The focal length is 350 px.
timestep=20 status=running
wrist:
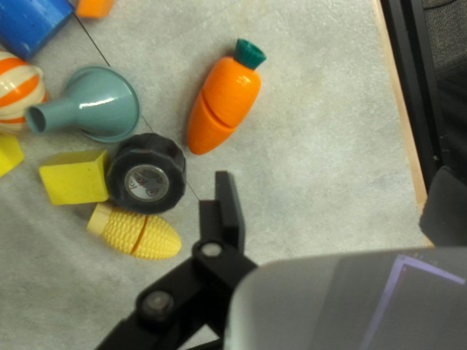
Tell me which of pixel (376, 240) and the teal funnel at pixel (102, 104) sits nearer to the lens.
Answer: the teal funnel at pixel (102, 104)
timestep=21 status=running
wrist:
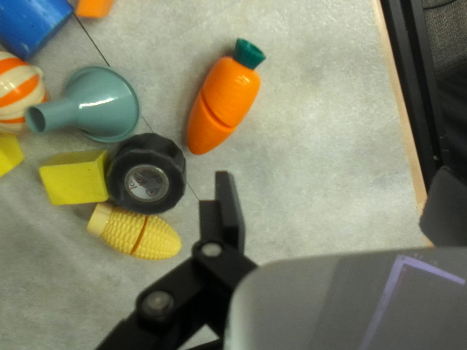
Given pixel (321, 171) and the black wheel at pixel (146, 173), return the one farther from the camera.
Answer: pixel (321, 171)
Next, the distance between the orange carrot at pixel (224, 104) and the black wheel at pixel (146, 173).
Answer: ~74 millimeters
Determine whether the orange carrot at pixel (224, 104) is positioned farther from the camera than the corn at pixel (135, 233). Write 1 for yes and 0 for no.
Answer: 0
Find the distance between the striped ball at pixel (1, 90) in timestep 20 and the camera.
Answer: ~183 millimeters
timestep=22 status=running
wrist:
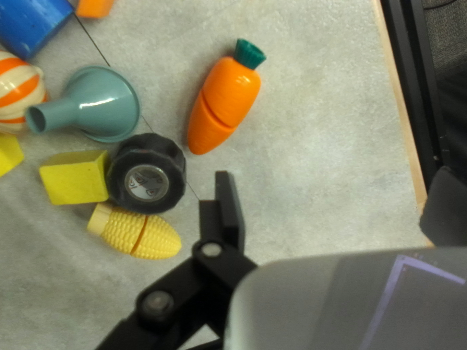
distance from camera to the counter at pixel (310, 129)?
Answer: ~267 millimeters
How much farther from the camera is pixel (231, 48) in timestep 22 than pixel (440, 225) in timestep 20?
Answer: 80 millimeters
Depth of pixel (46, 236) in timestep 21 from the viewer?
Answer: ~294 millimeters
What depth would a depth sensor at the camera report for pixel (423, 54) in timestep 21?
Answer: ~249 millimeters
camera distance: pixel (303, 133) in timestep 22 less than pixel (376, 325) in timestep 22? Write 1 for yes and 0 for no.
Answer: 0
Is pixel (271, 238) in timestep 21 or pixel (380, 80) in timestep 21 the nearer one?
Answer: pixel (380, 80) in timestep 21
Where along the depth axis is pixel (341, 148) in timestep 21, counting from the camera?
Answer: ~279 millimeters
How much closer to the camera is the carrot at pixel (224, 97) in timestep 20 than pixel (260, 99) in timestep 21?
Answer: 36 millimeters
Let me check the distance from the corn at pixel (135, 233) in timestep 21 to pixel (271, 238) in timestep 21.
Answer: ~124 millimeters
